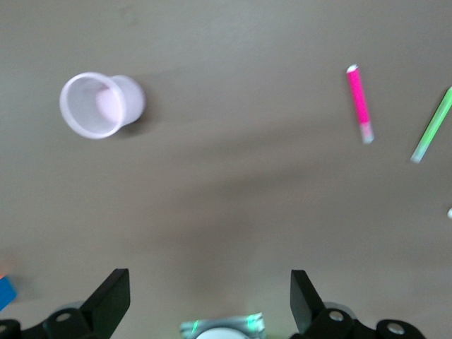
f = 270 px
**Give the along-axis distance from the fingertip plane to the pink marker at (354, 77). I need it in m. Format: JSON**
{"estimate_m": 0.295}

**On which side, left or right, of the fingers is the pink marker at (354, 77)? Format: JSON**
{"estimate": "right"}

